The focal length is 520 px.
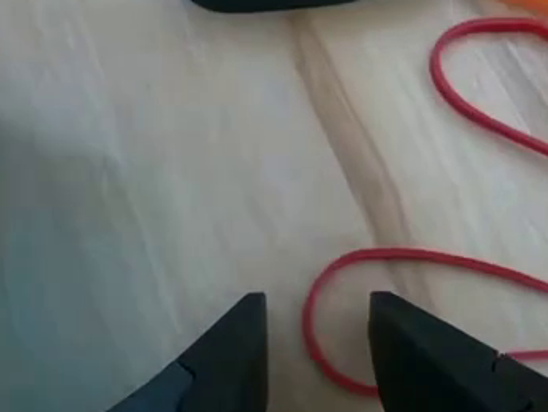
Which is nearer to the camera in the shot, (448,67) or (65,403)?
(65,403)

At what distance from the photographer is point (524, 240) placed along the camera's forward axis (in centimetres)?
11.3

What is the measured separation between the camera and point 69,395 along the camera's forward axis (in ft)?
0.328

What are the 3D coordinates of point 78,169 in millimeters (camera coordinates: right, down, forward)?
(-44, -8, 116)

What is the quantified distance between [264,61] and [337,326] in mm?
65

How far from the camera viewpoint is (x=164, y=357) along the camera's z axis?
10.3 centimetres

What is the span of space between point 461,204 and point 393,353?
0.042 m

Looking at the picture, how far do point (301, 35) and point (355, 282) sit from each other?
0.062 m

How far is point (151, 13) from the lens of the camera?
130 millimetres

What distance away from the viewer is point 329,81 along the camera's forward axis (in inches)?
4.90

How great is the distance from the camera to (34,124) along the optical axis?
0.391ft

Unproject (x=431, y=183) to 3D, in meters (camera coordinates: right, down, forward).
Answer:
(0.035, -0.005, 0.117)

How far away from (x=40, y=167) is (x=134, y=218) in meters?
0.025

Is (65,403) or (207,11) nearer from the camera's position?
(65,403)

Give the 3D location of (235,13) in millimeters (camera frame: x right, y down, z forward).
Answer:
(-10, -48, 130)

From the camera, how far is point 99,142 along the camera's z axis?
0.388ft

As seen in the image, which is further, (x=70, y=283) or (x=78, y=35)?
(x=78, y=35)

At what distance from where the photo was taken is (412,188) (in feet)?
0.381

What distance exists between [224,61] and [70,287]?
6.3cm

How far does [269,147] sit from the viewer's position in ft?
0.389

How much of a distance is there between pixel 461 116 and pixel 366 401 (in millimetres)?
68
